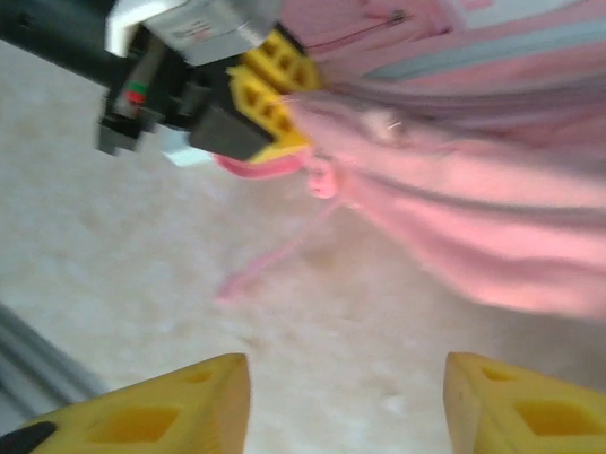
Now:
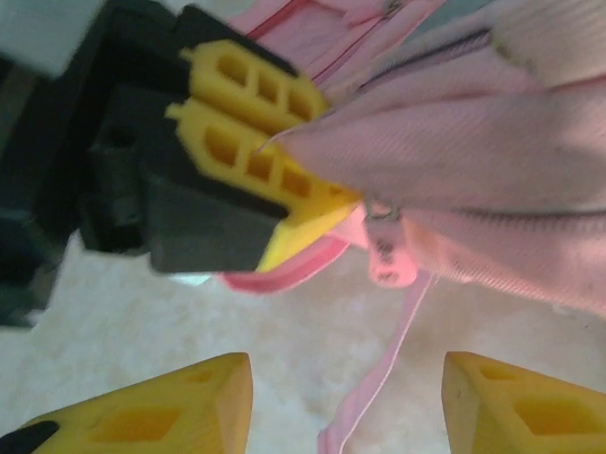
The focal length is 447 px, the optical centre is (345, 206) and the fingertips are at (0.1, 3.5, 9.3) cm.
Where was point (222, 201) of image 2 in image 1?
[243, 125]
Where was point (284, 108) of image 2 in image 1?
[291, 77]
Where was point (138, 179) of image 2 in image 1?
[204, 103]
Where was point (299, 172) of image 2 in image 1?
[288, 118]
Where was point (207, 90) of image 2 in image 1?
[251, 59]
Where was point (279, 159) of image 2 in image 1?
[279, 109]
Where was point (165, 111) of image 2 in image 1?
[226, 69]
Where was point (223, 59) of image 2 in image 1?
[266, 41]
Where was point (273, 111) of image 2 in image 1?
[284, 77]
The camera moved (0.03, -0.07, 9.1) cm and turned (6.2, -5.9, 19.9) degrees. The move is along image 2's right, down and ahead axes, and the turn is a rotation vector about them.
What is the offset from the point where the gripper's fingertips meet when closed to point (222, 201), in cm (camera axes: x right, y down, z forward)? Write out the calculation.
Match in image 1: (243, 125)
Lens distortion: small
Without the rotation = (243, 125) rotated by (-6.2, 5.9, -19.9) degrees = (278, 205)
Shift in x = 278 − 222 = 56 px
Pixels from centre = 278 − 345 = -67 px
Depth = (focal length × move right − pixels from centre × move ahead) / shift = (447 × 0.03 − (-67) × 9.1) / 56 = (13.41 − (-609.7)) / 56 = 623.11 / 56 = 11.1 cm
Right of the camera = (x − centre x) × depth / focal length = (222 − 345) × 11.1 / 447 = -3.1 cm
Down from the camera = (y − centre y) × depth / focal length = (201 − 206) × 11.1 / 447 = -0.1 cm
From the fingertips = (right, down, depth) − fingertips = (-3.1, -0.1, 11.1) − (0.1, 3.5, 9.3) = (-3.2, -3.6, 1.8) cm
If I closed now, would that point be between the fingertips? no
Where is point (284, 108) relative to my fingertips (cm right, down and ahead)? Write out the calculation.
Match in image 1: (291, 77)
Lens distortion: small
Without the rotation = (291, 77) rotated by (-6.2, 5.9, -19.9) degrees = (306, 145)
Shift in y = 145 − 108 = 37 px
Pixels from centre = 145 − 206 = -61 px
Depth = (focal length × move down − pixels from centre × move ahead) / shift = (447 × (-0.07) − (-61) × 9.1) / 37 = (-31.29 − (-555.1)) / 37 = 523.81 / 37 = 14.2 cm
Right of the camera = (x − centre x) × depth / focal length = (284 − 345) × 14.2 / 447 = -1.9 cm
Down from the camera = (y − centre y) × depth / focal length = (108 − 206) × 14.2 / 447 = -3.1 cm
From the fingertips = (right, down, depth) − fingertips = (-1.9, -3.1, 14.2) − (0.1, 3.5, 9.3) = (-2.0, -6.6, 4.9) cm
If I closed now, would that point be between the fingertips? no
